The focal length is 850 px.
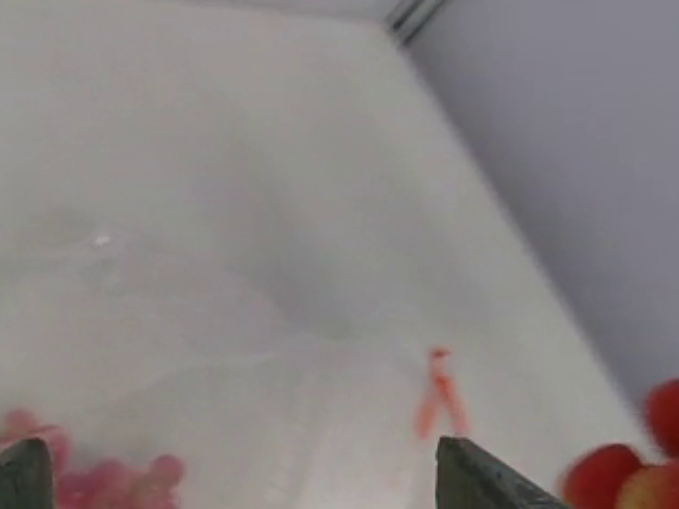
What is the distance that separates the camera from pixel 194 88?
0.667 metres

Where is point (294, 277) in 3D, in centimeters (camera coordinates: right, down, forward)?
(-3.3, 1.7, 61.1)

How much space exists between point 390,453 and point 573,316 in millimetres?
373

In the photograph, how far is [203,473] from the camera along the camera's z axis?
465 millimetres

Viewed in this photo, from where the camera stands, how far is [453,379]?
656mm

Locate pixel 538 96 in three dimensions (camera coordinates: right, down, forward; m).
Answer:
(0.195, -0.153, 0.884)

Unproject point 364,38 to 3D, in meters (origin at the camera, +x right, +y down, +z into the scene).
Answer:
(0.023, -0.215, 0.888)

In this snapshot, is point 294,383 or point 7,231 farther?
point 294,383

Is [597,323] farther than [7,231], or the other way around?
[597,323]

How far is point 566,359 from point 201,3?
44.6 cm

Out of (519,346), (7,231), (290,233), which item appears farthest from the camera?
(519,346)

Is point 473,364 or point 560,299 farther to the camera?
point 560,299

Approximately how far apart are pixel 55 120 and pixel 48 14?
104 millimetres

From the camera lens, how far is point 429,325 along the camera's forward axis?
0.679 meters

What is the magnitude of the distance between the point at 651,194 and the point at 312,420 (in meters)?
0.444

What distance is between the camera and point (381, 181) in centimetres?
75.4

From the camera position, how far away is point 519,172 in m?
0.904

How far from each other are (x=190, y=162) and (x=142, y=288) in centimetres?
13.0

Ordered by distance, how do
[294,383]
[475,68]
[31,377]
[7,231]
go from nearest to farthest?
1. [31,377]
2. [7,231]
3. [294,383]
4. [475,68]

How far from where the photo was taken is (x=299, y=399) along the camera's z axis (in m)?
0.545

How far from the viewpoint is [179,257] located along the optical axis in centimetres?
55.1

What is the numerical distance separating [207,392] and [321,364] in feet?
0.330

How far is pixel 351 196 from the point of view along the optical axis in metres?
0.712
